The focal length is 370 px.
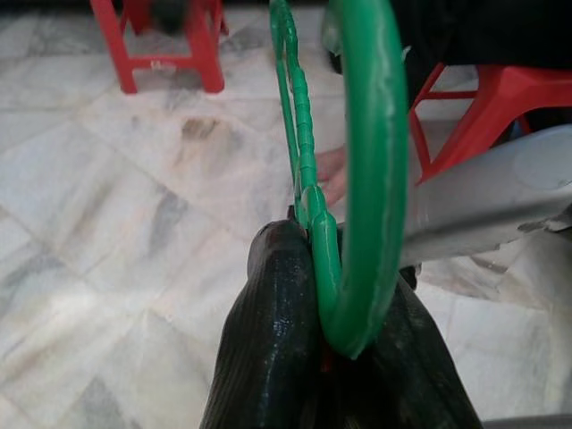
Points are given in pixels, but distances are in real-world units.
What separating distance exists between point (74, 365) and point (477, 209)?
0.855 m

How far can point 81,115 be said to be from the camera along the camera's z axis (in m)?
1.103

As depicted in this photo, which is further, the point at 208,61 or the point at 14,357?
the point at 208,61

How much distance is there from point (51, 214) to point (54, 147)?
0.738 feet

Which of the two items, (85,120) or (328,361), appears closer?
(328,361)

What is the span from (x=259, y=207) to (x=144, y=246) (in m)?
0.316

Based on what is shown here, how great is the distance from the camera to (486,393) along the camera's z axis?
2.586 ft

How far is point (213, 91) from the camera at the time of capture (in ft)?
3.889

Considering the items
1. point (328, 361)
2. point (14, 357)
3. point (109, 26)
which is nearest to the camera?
point (328, 361)

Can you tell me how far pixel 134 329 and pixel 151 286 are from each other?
104 mm

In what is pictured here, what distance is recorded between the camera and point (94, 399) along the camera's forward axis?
2.482 feet

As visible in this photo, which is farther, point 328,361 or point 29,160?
point 29,160

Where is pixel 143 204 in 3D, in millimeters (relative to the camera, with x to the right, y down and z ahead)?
(-390, -26, 977)

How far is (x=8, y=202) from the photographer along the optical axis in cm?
95.2

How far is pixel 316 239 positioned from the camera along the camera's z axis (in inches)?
2.78

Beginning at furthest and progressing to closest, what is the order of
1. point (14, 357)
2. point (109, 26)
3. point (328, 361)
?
point (109, 26)
point (14, 357)
point (328, 361)

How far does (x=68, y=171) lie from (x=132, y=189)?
19.3cm

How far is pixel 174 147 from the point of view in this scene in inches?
42.29

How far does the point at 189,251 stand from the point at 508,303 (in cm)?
80.4

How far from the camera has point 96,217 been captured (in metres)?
0.948

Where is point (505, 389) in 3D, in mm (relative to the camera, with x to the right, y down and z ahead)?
(485, 390, 794)

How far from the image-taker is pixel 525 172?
0.964ft

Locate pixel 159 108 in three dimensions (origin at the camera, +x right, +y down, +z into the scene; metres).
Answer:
(-0.405, -0.333, 1.139)
